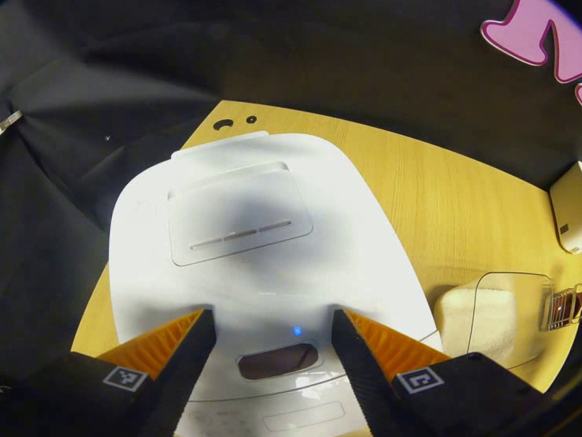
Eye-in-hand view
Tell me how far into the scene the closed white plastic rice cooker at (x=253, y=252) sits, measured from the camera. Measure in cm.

About 17.1 cm

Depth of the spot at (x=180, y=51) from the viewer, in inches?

About 12.7 in

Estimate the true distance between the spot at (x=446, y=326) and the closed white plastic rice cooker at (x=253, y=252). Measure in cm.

About 31.2 cm

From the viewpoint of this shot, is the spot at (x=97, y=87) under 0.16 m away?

No

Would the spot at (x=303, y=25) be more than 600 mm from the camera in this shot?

No

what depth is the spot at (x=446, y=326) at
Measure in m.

About 0.281 m

